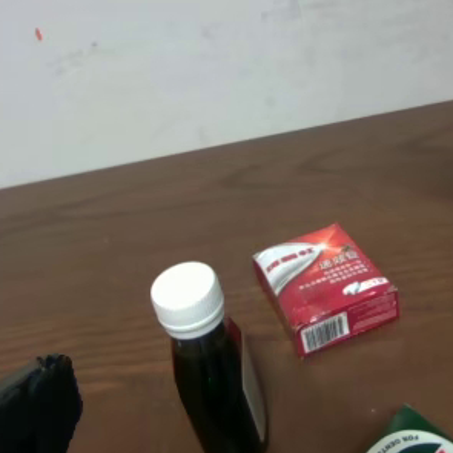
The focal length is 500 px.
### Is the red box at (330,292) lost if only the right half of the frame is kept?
No

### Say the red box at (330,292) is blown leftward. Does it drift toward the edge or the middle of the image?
The middle

